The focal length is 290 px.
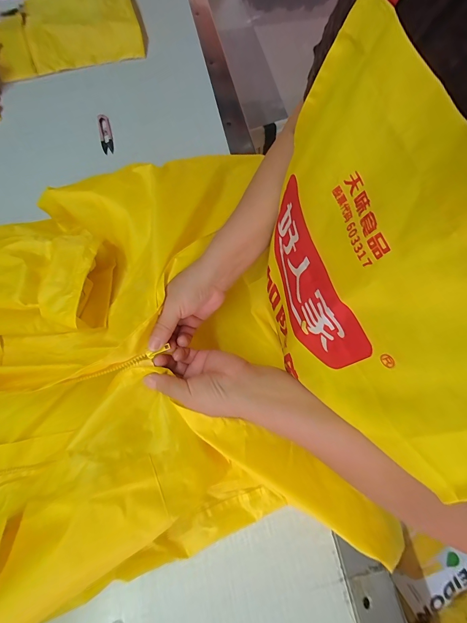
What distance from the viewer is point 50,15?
21.90 inches

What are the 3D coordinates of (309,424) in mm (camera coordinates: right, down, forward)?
(68, 100, 286)

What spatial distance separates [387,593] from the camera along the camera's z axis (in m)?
0.36

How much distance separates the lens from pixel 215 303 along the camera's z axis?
0.34 meters

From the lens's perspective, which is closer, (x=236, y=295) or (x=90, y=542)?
(x=90, y=542)

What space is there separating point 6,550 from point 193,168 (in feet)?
1.62

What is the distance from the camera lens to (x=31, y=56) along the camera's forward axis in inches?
22.80

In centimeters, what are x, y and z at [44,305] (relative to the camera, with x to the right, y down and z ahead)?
(-22.7, -0.9, 33.9)

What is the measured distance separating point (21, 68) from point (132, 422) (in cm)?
79.3

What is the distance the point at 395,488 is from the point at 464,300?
0.18 meters

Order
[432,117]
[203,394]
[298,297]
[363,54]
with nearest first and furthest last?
1. [432,117]
2. [363,54]
3. [298,297]
4. [203,394]

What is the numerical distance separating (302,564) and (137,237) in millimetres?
448

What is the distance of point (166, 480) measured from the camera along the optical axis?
0.991 feet

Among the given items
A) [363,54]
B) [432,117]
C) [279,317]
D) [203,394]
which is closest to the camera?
[432,117]

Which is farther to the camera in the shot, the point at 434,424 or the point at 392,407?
the point at 392,407

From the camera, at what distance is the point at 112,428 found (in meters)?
0.31

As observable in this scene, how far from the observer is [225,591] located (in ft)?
1.18

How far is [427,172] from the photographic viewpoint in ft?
0.50

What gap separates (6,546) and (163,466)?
16.5cm

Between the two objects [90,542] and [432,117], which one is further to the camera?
[90,542]

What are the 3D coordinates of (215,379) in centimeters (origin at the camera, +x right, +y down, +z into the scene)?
(-1.9, 6.6, 30.7)

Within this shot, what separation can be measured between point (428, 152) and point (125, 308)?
32.8 cm

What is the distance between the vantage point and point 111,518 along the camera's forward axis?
0.28m
